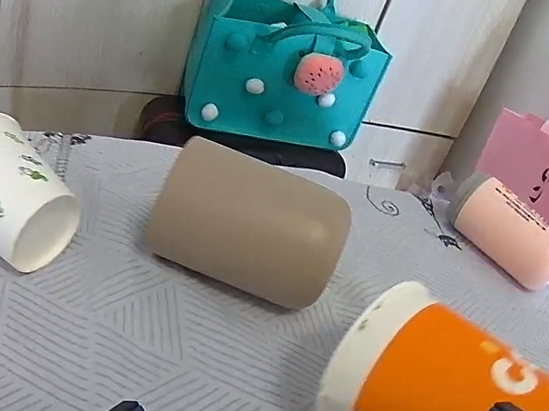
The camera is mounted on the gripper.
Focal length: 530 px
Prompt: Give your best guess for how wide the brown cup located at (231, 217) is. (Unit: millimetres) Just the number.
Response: 73

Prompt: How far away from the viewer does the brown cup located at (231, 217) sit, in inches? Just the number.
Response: 11.2

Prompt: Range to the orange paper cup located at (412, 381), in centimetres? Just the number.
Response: 21.7

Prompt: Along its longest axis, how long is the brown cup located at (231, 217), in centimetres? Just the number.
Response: 10.5

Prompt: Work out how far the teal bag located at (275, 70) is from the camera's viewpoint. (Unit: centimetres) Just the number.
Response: 74.5

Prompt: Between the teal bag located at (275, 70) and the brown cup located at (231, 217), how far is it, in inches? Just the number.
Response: 21.2

